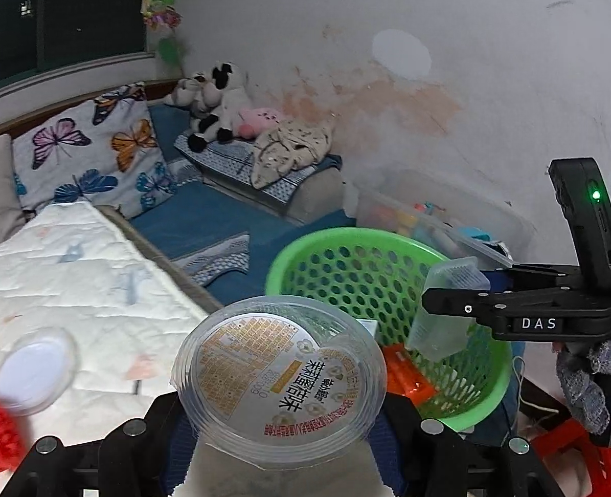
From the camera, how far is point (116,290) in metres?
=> roughly 0.27 m
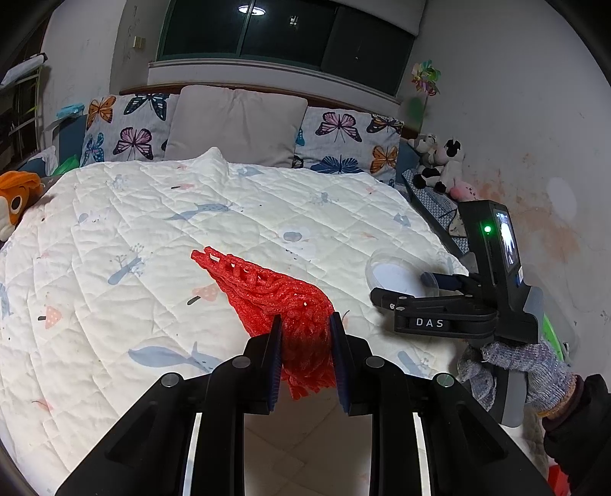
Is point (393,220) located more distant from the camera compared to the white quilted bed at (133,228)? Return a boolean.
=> true
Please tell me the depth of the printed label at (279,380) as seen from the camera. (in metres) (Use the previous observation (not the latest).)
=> roughly 0.09 m
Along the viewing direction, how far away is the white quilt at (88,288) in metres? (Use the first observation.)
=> roughly 0.27 m
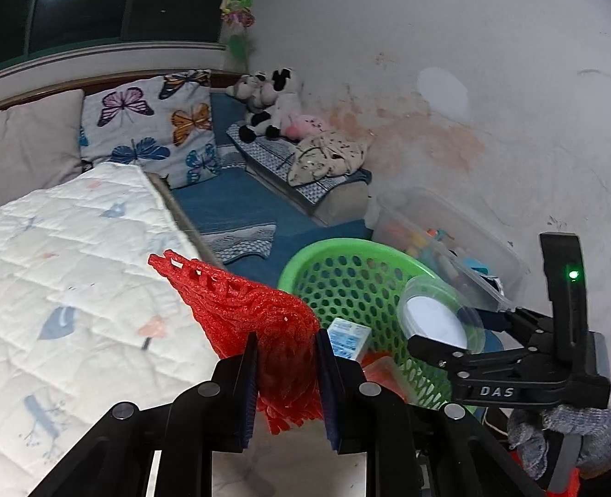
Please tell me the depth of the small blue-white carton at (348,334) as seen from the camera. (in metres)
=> roughly 0.41 m
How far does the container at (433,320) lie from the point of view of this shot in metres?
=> roughly 0.23 m
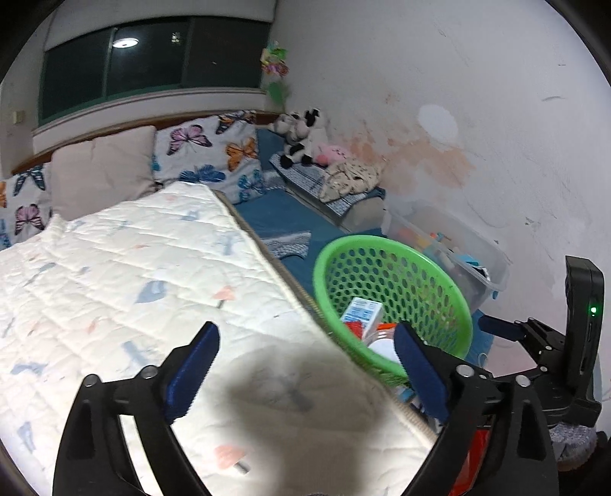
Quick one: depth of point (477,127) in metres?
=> roughly 0.59 m
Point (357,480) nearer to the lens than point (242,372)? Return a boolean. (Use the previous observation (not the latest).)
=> false
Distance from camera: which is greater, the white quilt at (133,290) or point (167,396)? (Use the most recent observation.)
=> the white quilt at (133,290)
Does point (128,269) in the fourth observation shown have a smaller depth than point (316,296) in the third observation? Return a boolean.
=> true
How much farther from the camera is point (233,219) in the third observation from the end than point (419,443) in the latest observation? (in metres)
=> 0.13 m
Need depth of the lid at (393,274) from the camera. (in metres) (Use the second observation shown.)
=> roughly 0.28 m
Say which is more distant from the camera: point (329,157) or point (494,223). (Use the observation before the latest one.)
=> point (329,157)
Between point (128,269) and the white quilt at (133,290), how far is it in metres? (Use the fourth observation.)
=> roughly 0.05 m
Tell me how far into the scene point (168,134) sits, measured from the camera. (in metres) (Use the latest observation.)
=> roughly 0.84 m
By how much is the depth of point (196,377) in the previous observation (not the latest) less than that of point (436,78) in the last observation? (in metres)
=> 0.44 m
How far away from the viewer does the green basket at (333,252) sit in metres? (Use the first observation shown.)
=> roughly 0.39 m
